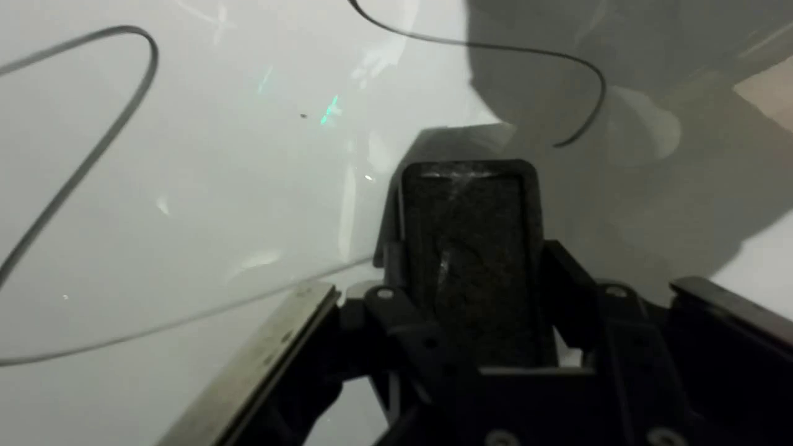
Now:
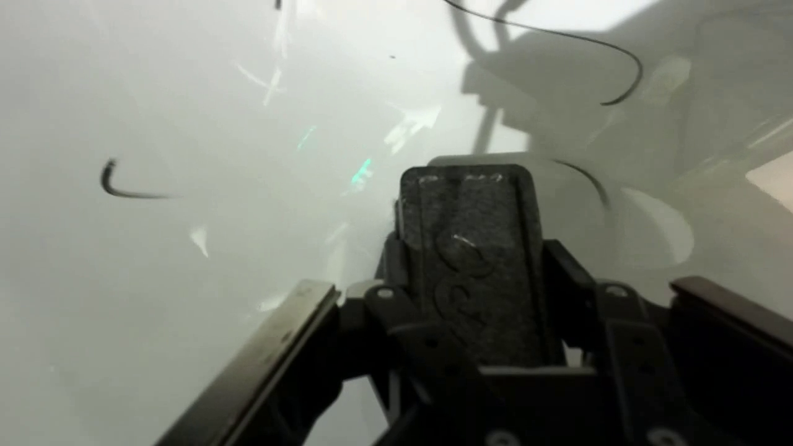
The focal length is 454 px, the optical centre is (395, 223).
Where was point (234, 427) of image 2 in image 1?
on the gripper
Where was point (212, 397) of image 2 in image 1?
on the gripper
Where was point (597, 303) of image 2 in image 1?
on the gripper
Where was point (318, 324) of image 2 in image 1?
on the gripper
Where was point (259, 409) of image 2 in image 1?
on the gripper
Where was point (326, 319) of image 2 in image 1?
on the gripper
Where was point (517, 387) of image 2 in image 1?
on the gripper
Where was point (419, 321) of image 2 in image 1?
on the gripper
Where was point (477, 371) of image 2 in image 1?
on the gripper
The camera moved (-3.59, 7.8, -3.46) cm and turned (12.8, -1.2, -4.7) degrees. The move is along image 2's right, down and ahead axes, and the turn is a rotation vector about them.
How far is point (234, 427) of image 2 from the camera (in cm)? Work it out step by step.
Match in image 1: it moves with the camera, so can't triangulate
Estimated depth ≈ 7.9 cm
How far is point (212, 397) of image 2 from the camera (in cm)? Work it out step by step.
Match in image 1: it moves with the camera, so can't triangulate
Estimated depth ≈ 8.6 cm
